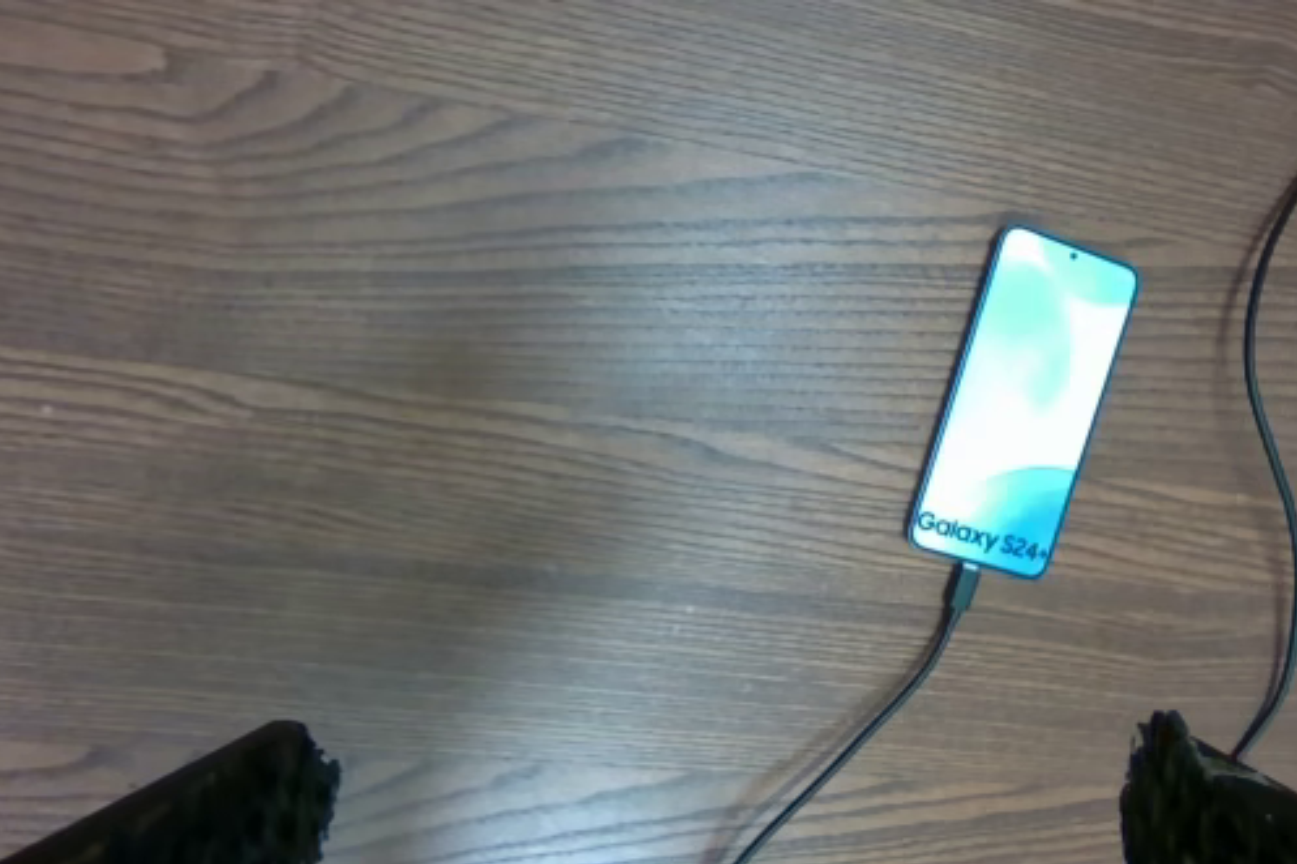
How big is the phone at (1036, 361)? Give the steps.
True span: about 15.6 cm
Edges: (971, 561), (1074, 246)
Span in pixels = sqrt((1074 - 971)^2 + (561 - 246)^2) = 331 px
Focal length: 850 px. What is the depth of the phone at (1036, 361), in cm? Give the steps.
Depth = focal length * true span / span in pixels = 850 * 15.6 / 331 = 40.1 cm
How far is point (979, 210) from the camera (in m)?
0.40
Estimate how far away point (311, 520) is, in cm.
35.8
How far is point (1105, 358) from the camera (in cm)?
40.7
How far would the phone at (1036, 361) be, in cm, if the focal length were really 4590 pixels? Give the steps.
Depth = focal length * true span / span in pixels = 4590 * 15.6 / 331 = 216.3 cm
